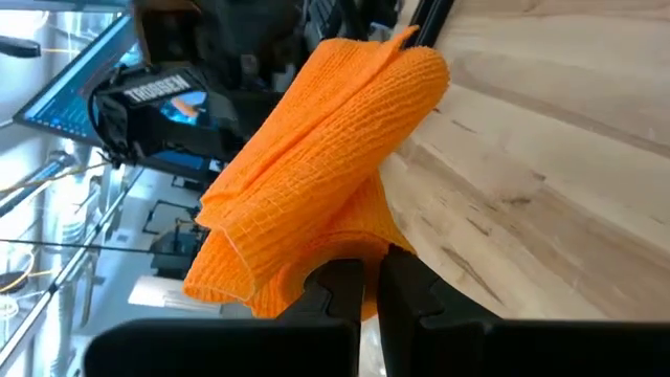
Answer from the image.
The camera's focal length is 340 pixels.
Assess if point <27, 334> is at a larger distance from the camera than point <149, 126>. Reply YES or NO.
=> YES
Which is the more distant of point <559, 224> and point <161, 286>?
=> point <161, 286>
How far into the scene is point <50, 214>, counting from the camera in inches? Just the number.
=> 155.0
